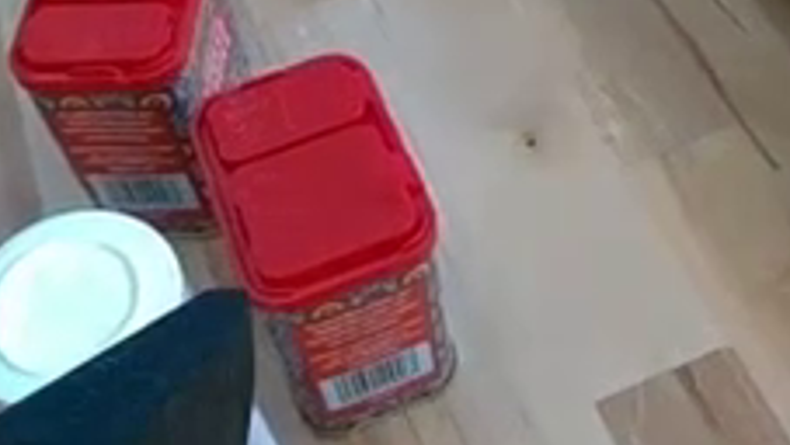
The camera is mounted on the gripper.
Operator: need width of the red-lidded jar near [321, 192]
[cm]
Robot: 4.6cm
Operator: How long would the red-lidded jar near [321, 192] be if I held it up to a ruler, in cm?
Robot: 9.7cm
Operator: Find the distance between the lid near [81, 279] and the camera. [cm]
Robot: 22.3cm
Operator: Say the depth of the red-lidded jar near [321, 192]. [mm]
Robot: 263mm
